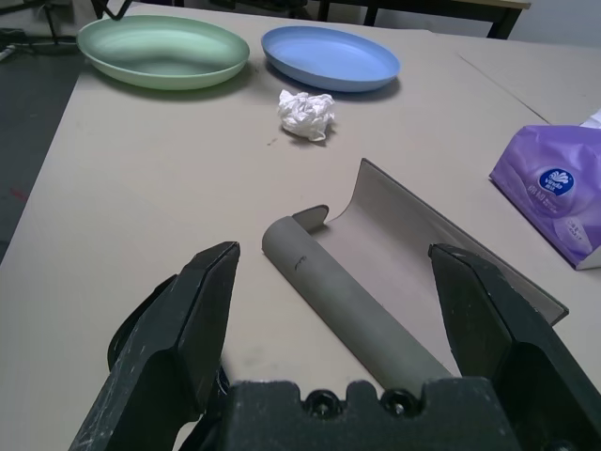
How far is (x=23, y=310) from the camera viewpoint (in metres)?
0.19

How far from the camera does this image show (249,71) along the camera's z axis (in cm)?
45.6

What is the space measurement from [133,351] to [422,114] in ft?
1.47

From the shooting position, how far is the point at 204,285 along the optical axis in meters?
0.09

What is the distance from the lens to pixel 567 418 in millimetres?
66

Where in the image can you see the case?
(376,301)

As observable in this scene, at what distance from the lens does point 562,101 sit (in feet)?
1.87

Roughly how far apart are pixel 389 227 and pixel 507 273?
86 millimetres

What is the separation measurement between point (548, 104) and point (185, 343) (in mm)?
648

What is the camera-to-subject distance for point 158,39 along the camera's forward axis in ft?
1.57

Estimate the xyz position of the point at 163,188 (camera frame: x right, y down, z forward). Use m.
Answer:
(-0.099, -0.028, 0.280)

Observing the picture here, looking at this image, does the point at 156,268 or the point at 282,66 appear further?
the point at 282,66

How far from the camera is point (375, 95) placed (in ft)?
1.53

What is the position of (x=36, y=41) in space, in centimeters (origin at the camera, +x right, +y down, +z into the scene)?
(-150.9, -106.9, 214.7)

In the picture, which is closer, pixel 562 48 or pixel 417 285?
pixel 417 285

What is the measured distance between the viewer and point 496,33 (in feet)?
4.14

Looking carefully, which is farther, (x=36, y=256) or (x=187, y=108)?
(x=187, y=108)

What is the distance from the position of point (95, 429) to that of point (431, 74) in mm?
608
